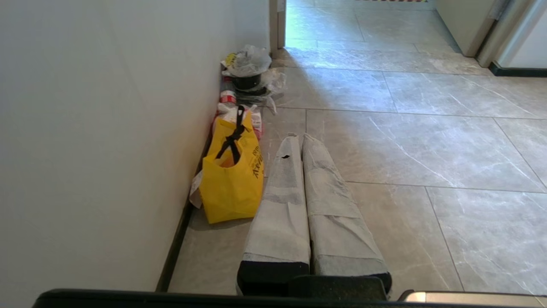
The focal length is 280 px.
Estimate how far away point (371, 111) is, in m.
1.261
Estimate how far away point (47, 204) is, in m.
0.370
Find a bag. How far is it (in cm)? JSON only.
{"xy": [230, 186], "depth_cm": 72.5}
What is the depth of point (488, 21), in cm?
148.2
